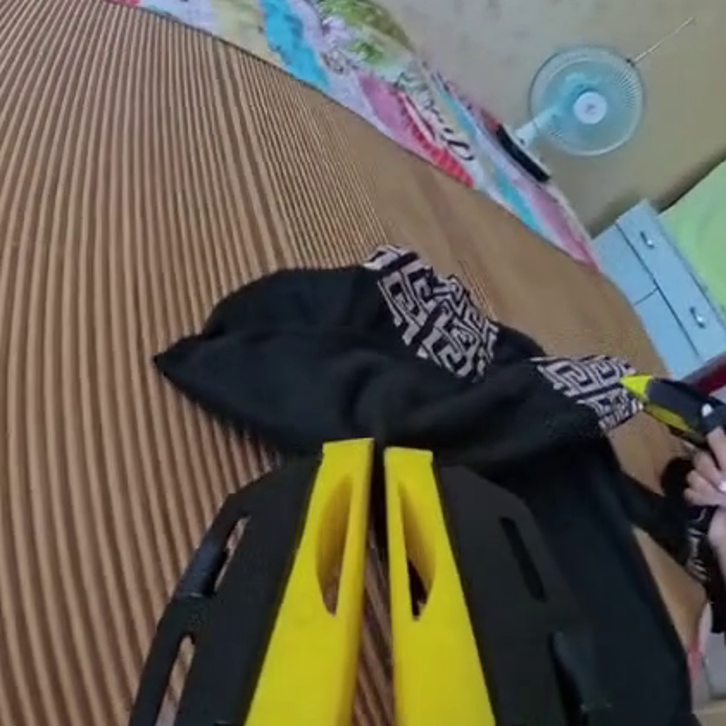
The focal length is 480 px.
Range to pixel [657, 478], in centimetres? It's about 70.0 cm away.
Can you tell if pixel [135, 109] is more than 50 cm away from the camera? No
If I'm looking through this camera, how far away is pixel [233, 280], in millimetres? Approximately 313 mm.
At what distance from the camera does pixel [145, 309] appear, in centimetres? Around 25.6 cm.
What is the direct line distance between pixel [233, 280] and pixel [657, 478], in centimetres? That's roughly 72.8 cm.
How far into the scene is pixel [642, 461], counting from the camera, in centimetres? It's roughly 68.0 cm from the lens.
